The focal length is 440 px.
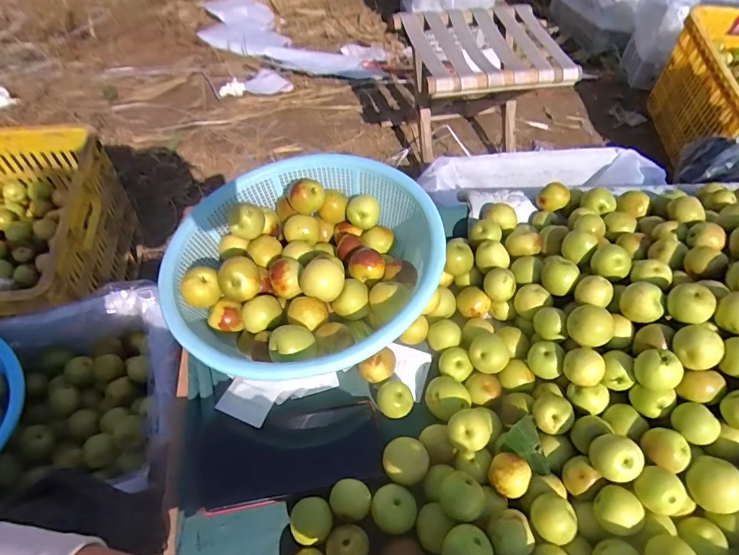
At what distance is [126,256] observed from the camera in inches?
35.17

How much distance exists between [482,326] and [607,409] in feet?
0.45

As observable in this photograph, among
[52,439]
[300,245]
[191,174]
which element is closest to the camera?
[300,245]

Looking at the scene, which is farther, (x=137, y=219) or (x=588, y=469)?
(x=137, y=219)

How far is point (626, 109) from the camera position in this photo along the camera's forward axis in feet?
4.59

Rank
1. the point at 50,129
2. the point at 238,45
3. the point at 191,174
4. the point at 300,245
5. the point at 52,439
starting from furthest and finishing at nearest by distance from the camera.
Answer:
1. the point at 238,45
2. the point at 191,174
3. the point at 50,129
4. the point at 52,439
5. the point at 300,245

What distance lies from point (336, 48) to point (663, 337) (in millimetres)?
1805

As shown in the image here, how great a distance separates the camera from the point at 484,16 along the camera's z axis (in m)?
1.00

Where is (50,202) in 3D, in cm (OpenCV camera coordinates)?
(-60.8, -14.4, 84.7)

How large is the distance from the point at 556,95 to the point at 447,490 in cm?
139.1

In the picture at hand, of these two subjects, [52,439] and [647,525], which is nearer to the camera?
[647,525]

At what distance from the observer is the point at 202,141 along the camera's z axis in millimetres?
1126

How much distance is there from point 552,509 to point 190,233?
415 mm

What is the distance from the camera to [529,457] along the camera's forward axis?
1.273 feet

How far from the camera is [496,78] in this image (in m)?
0.89

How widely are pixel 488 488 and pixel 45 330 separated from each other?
0.62 metres

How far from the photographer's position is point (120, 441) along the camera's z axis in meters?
0.58

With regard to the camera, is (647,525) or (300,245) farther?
(300,245)

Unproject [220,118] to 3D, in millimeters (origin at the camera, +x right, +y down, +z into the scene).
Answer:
(-410, -439, 1222)

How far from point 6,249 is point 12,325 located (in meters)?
0.24

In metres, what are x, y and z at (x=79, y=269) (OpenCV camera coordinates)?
(-0.474, -0.013, 0.726)

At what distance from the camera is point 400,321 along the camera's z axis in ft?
1.18

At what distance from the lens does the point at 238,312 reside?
1.405 feet
